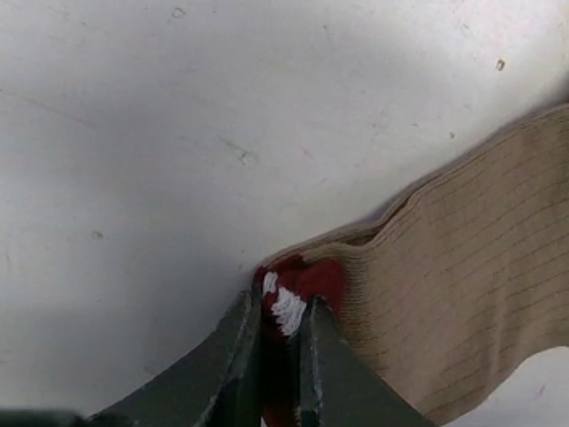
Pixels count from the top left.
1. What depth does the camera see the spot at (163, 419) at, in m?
~0.076 meters
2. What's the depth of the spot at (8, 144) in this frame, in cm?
~12.2 centimeters
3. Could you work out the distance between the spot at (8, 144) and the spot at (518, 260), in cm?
~14.5 centimeters
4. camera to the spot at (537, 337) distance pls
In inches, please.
~8.1 inches
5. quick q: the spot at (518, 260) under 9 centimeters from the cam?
No
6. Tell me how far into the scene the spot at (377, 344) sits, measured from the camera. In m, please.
~0.172 meters
